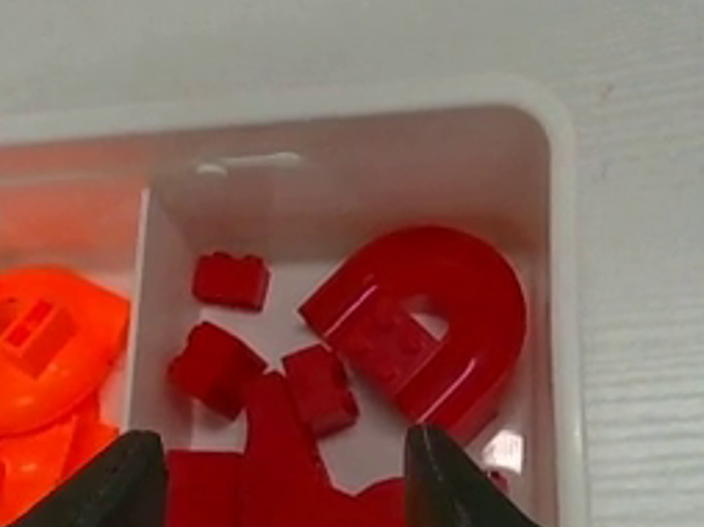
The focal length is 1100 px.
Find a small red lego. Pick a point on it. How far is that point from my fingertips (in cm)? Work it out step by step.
Where the fingertips would meet: at (282, 452), depth ≈ 14.9 cm
Small red lego: at (325, 400), depth ≈ 23.8 cm
Ahead = object depth − fingertip depth = 23.8 − 14.9 = 8.9 cm
Right of the fingertips ≈ 0.6 cm
Down from the fingertips ≈ 0.0 cm
Straight-line distance = √(ahead² + right² + down²) = √(8.9² + 0.6² + 0.0²) = 8.9 cm
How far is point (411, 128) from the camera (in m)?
0.208
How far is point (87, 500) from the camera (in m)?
0.113
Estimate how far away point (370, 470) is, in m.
0.245
